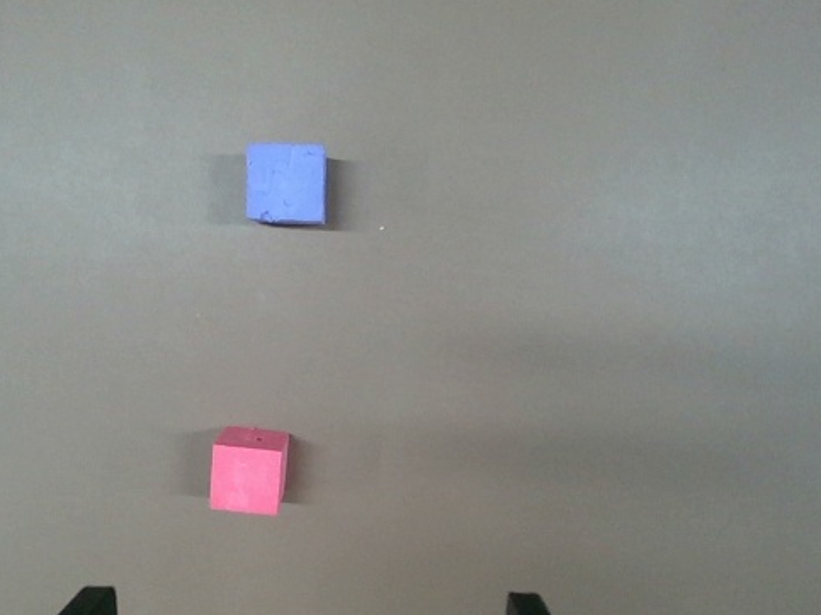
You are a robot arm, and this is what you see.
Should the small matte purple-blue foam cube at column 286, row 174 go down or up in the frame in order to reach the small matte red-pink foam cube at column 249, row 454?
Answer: down
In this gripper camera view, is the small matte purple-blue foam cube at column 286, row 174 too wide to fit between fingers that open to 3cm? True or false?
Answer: true
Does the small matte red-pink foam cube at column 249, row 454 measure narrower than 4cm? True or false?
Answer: false
